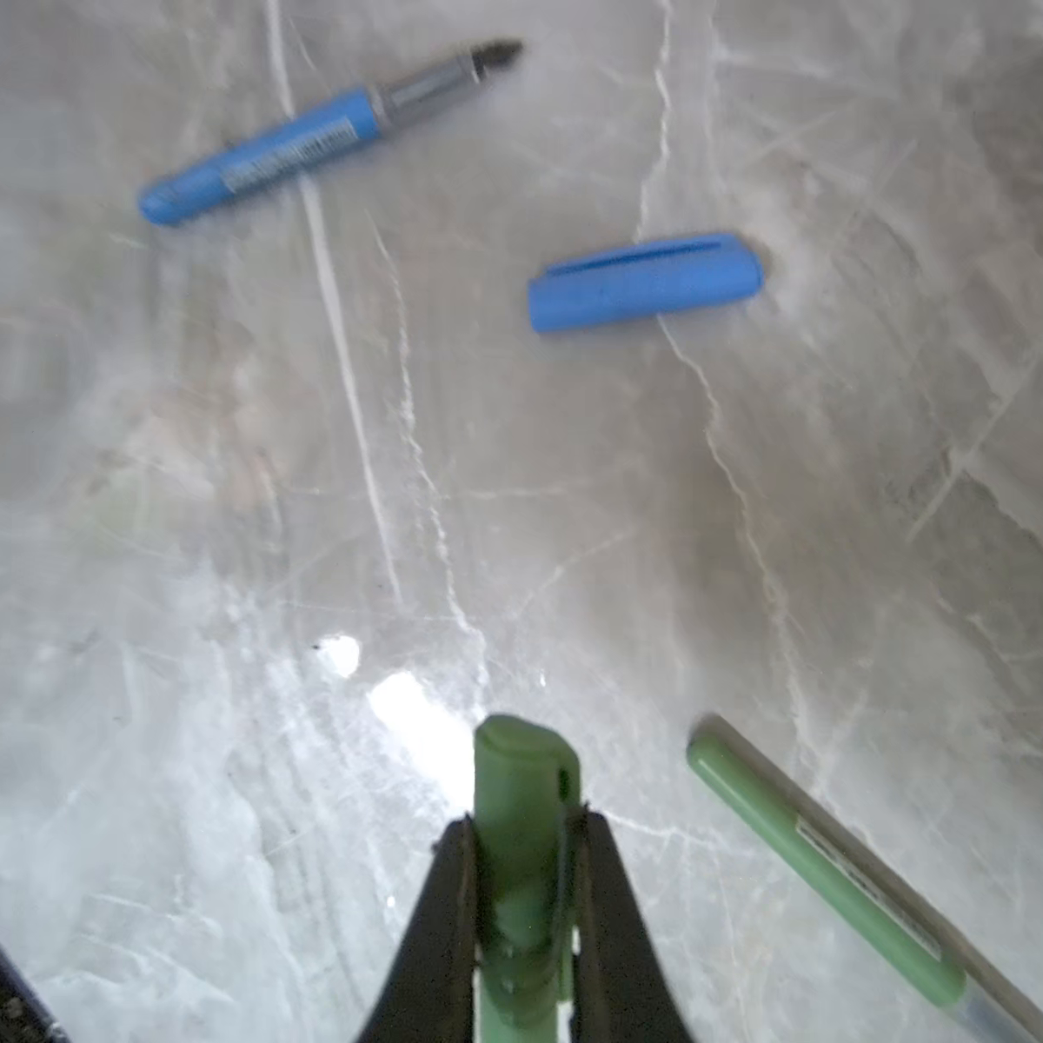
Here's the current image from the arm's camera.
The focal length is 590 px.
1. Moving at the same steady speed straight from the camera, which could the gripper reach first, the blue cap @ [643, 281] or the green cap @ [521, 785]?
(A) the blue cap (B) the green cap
B
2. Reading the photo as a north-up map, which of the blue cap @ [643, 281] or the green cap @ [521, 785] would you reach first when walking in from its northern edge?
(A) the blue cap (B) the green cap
A
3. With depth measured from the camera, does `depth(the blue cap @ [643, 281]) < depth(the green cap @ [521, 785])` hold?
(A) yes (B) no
B
